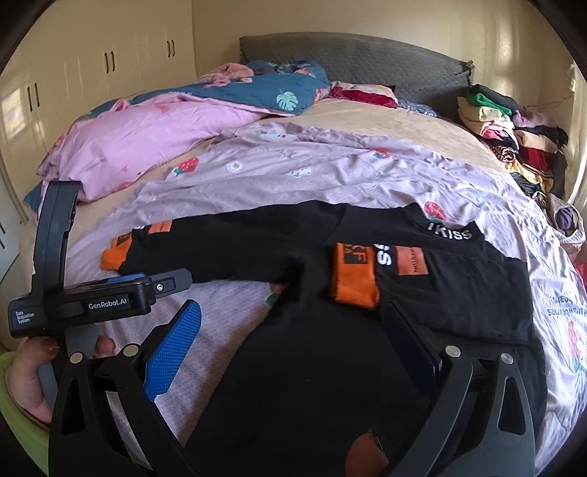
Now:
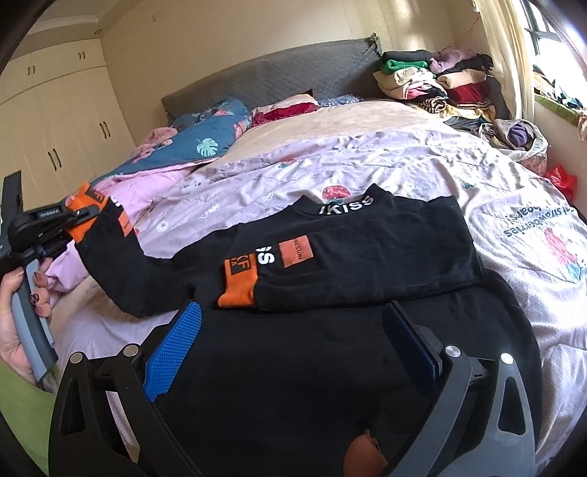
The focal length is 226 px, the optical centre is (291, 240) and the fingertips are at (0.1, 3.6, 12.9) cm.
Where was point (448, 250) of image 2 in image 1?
[517, 309]
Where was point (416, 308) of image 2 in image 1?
[492, 350]
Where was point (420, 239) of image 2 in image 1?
[501, 291]
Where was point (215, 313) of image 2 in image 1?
[323, 306]
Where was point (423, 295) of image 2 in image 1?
[498, 341]
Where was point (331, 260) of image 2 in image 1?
[442, 284]
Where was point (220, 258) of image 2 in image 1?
[325, 237]
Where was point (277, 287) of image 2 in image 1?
[397, 296]
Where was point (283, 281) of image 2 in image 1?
[400, 290]
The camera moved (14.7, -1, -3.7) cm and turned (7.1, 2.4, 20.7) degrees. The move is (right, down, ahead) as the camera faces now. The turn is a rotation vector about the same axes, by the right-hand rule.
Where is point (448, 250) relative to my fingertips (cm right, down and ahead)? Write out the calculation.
Match in image 1: (517, 309)
Lens distortion: too large to triangulate
Depth by eye: about 23.4 cm
Right of the camera: about 19.8 cm
Down from the camera: about 1.2 cm
From the fingertips = (right, down, depth) - fingertips = (19.8, 1.2, 23.4) - (0.1, 3.6, 12.9) = (19.7, -2.4, 10.5) cm
Between the fingers? no
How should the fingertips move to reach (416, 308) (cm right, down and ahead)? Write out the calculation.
Match in image 1: (492, 350)
Lens distortion: too large to triangulate
Depth by eye: about 20.0 cm
Right of the camera: about 12.9 cm
Down from the camera: about 7.0 cm
From the fingertips = (right, down, depth) - fingertips = (12.9, 7.0, 20.0) - (0.1, 3.6, 12.9) = (12.8, 3.4, 7.1) cm
Between the fingers? no
